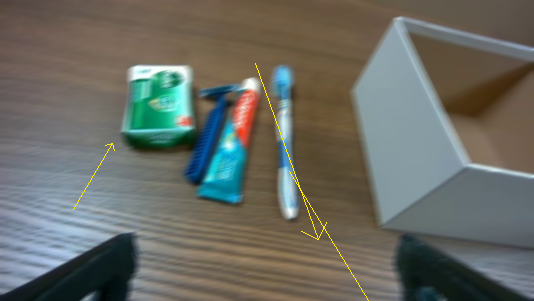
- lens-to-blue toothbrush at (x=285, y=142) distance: 26.5 centimetres
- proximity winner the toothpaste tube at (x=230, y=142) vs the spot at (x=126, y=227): the spot at (x=126, y=227)
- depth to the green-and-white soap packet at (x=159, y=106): 24.1 centimetres
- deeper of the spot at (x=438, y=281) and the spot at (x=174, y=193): the spot at (x=174, y=193)
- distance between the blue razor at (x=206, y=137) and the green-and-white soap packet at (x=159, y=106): 5.0 centimetres
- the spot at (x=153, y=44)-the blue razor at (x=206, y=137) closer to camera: the blue razor at (x=206, y=137)
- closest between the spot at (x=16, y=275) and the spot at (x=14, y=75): the spot at (x=16, y=275)
